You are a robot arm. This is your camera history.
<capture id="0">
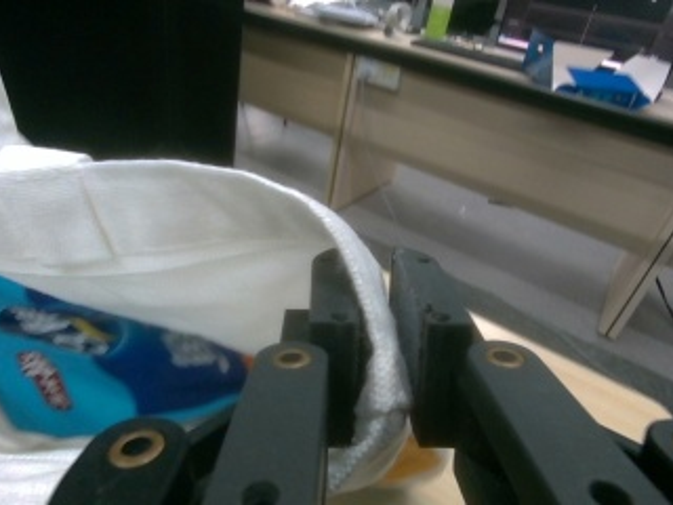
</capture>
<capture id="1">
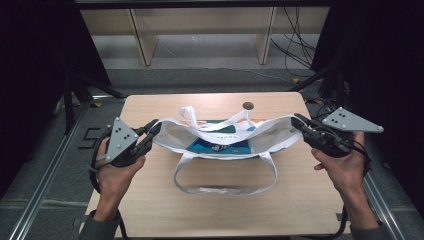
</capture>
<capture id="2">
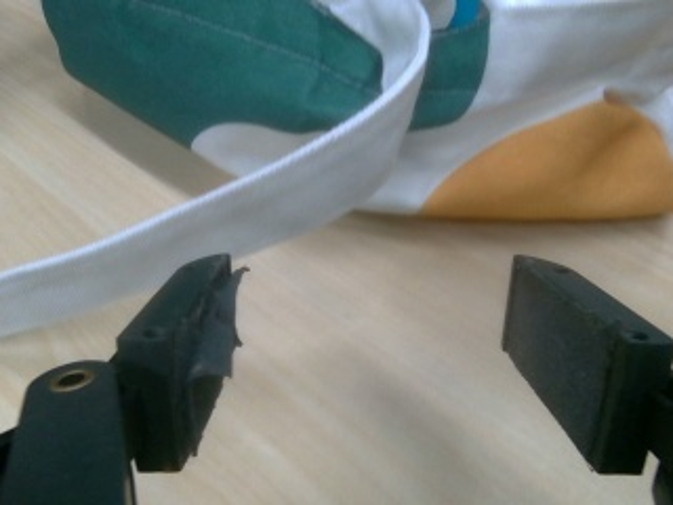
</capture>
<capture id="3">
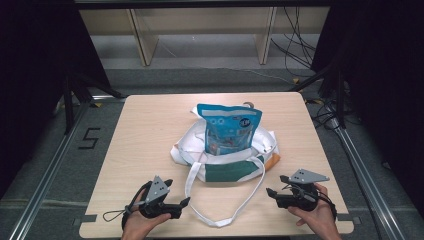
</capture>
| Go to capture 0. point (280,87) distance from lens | 2.02 m |
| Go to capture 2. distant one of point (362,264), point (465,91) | point (362,264) |
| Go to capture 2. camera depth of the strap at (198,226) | 0.12 m |
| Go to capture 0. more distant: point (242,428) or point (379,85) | point (379,85) |
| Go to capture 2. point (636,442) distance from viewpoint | 0.07 m |
